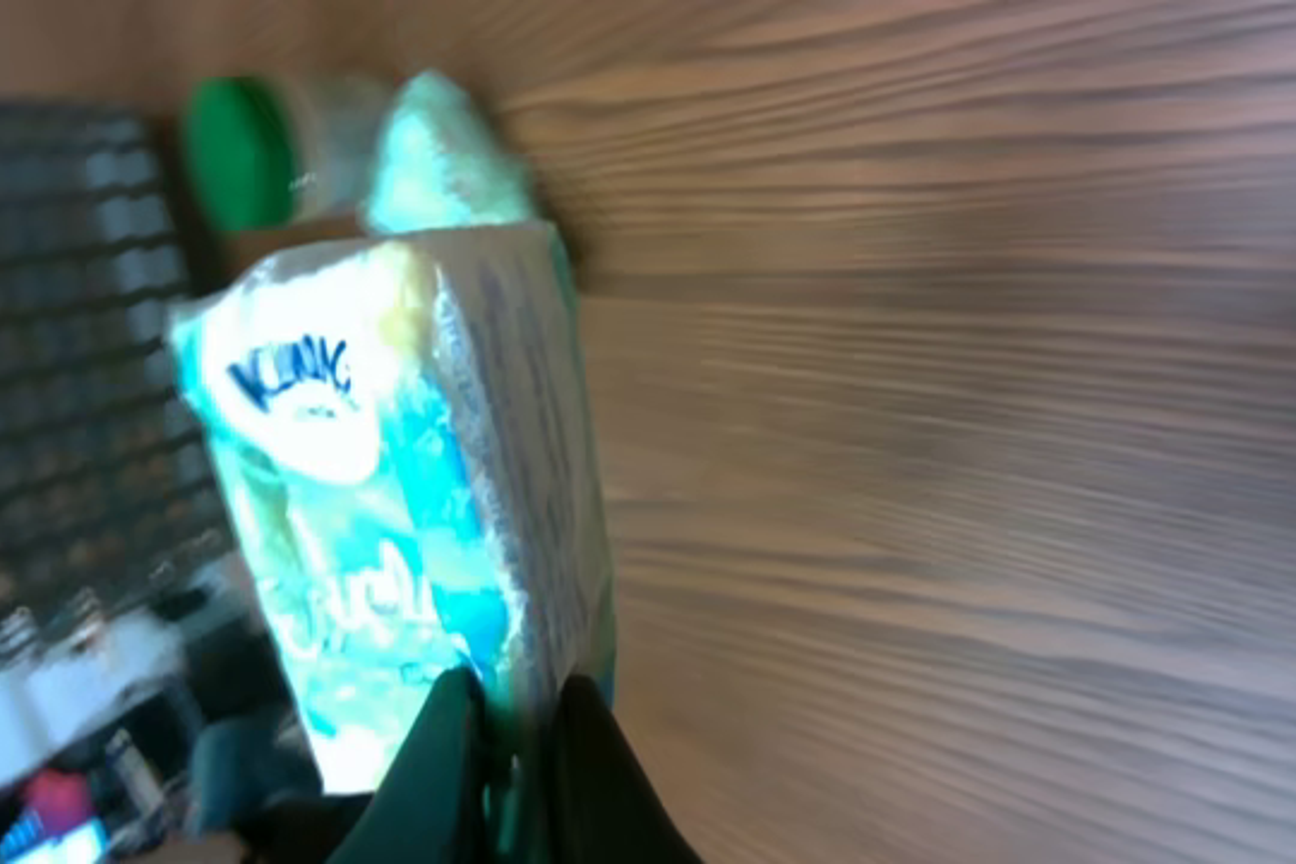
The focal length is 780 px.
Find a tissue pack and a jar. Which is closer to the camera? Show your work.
Tissue pack: pixel (385, 373), depth ≈ 8.2 cm
Jar: pixel (284, 133), depth ≈ 32.9 cm
Compare the depths: 8.2 < 32.9
Answer: tissue pack
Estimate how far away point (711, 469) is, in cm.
29.4
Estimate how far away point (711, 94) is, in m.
0.249
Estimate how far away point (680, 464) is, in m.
0.306
